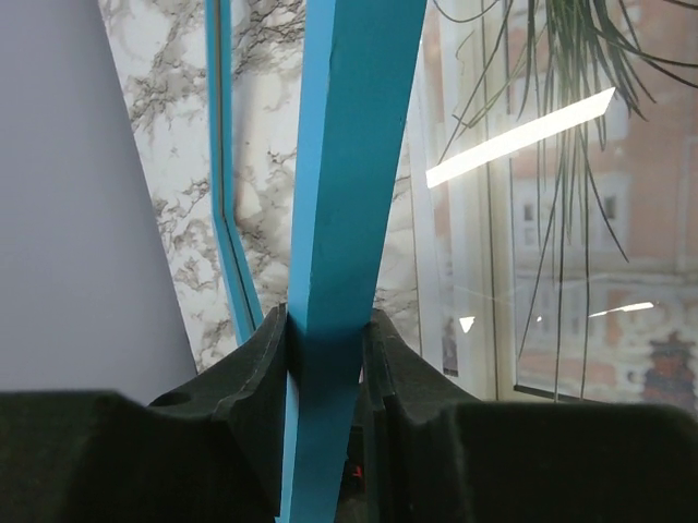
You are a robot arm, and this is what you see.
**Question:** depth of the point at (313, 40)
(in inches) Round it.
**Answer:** Estimated at 4 in.

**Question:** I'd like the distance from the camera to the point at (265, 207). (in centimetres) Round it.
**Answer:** 41 cm, roughly.

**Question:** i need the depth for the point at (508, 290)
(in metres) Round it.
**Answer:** The depth is 0.27 m.

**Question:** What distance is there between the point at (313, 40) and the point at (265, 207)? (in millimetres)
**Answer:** That's roughly 325 mm.

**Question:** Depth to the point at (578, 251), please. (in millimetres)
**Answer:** I'd say 239 mm.

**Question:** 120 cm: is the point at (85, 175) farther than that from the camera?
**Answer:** no

